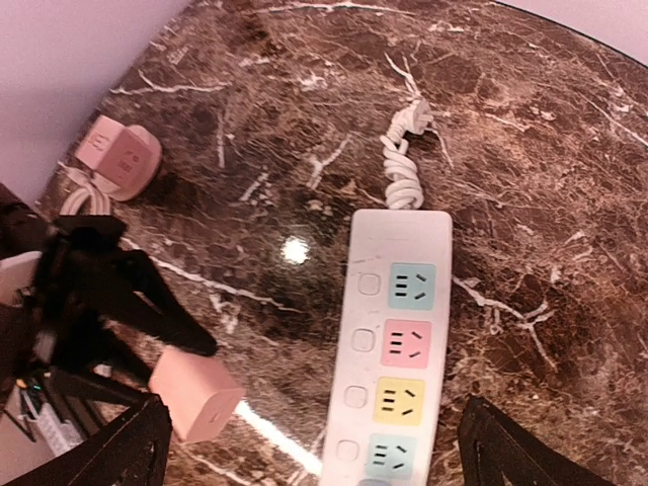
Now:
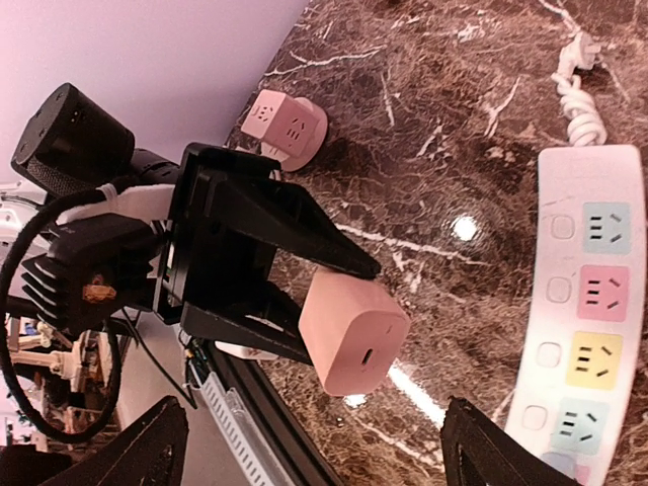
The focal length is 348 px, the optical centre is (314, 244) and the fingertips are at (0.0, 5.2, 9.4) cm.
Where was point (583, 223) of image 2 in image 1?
[389, 281]
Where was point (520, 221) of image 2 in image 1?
[332, 272]
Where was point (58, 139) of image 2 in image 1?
out of view
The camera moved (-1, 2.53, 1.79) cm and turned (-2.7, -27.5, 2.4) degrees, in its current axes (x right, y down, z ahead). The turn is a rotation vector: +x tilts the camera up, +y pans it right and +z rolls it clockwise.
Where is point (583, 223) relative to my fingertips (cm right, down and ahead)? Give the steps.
Match in image 1: (389, 281)
Lens distortion: too large to triangulate
Depth ~ 17.9 cm
Right of the camera ~ 17.5 cm
Down from the camera ~ -1.4 cm
From the fingertips = (right, down, depth) - fingertips = (17.5, -1.4, 17.9) - (0.0, 5.2, 9.4) = (17.5, -6.6, 8.5) cm
Between the fingers? no
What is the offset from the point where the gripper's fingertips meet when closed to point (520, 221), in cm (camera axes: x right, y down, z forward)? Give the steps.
Match in image 1: (332, 272)
Lens distortion: too large to triangulate
Depth ~ 23.9 cm
Right of the camera ~ 16.2 cm
Down from the camera ~ -1.8 cm
From the fingertips = (right, down, depth) - fingertips = (16.2, -1.8, 23.9) - (0.0, 5.2, 9.4) = (16.2, -7.0, 14.5) cm
Between the fingers? no
